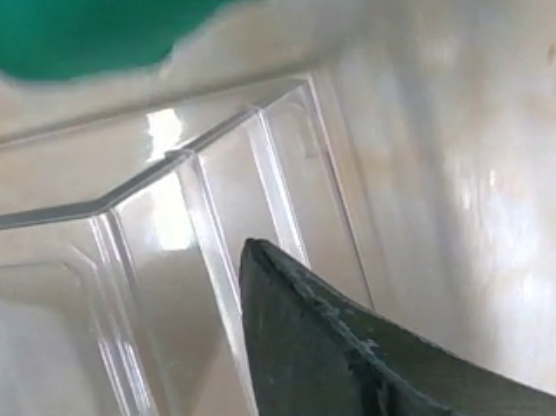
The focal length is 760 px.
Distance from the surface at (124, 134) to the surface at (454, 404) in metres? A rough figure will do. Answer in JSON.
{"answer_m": 0.17}

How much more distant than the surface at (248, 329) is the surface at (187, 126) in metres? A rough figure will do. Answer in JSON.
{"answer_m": 0.08}

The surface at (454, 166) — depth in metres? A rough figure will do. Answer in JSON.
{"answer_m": 0.20}

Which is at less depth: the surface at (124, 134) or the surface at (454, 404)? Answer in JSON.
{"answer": "surface at (454, 404)"}

